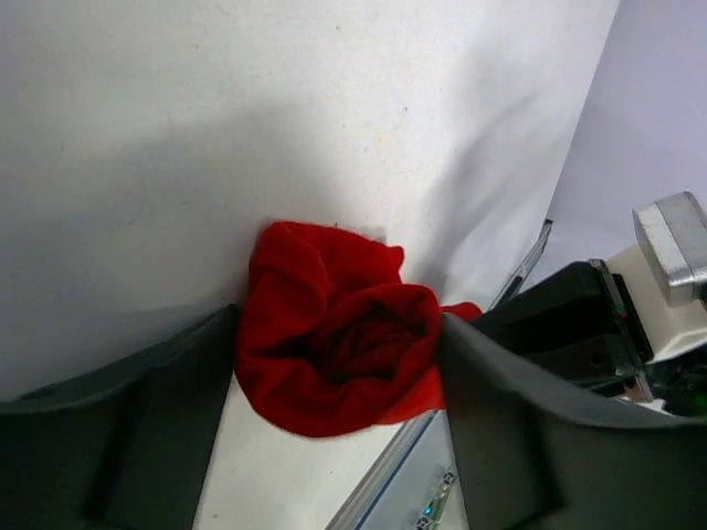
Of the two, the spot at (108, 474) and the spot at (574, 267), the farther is the spot at (574, 267).
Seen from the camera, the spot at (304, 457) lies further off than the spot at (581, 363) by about 3.4 cm.
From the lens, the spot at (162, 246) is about 11.7 cm away.
